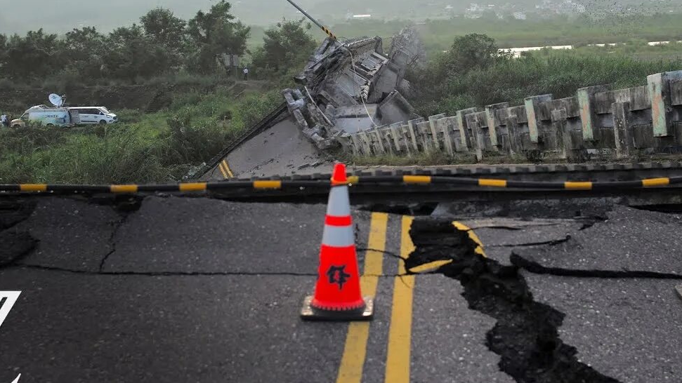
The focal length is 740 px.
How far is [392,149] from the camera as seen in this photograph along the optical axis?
945 inches

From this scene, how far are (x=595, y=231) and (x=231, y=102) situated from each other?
204 ft

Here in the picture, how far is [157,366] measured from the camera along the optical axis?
158 inches

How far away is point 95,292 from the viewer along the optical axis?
4918 mm

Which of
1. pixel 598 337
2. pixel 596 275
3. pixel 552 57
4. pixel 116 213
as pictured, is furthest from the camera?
pixel 552 57

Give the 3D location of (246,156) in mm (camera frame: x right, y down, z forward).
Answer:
(-5010, -1856, 39161)

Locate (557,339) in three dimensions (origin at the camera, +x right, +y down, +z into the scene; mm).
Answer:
(1249, 857, 4262)

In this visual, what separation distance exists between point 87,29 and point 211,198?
79.3 m

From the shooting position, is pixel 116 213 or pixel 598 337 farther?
pixel 116 213

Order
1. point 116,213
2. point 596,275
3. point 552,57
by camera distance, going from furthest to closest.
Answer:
point 552,57
point 116,213
point 596,275

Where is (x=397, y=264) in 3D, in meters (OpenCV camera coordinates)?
(0.41, 0.53, 5.36)

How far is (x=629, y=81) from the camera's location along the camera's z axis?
3016 cm

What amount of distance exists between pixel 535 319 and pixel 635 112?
21.8 feet

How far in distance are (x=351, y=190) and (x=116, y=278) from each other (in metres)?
2.29

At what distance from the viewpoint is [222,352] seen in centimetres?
415

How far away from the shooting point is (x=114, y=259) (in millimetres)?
5448

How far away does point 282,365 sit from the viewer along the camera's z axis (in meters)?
3.98

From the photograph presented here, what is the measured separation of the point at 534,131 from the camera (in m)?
13.2

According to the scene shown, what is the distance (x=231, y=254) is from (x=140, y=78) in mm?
70777

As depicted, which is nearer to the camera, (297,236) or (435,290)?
(435,290)

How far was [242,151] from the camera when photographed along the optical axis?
3940cm

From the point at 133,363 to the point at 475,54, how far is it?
166 feet

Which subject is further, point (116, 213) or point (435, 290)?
point (116, 213)
